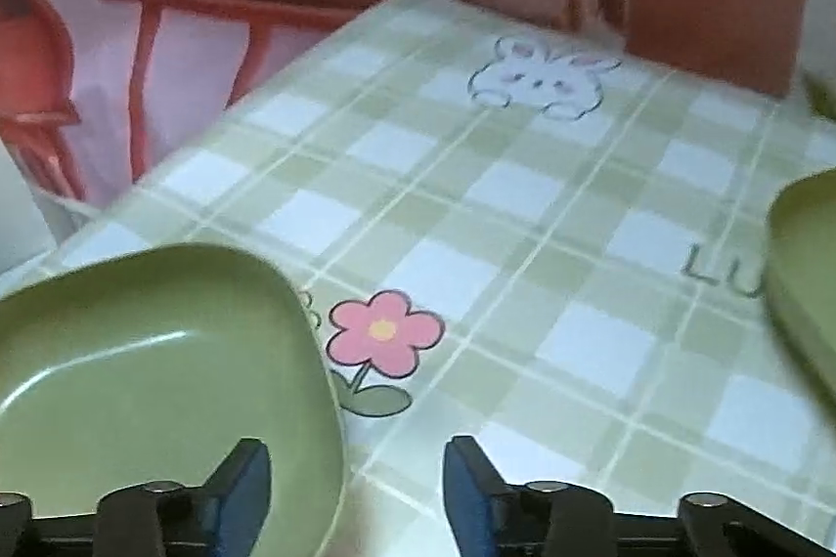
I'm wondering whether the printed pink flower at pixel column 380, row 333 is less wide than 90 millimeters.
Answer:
yep
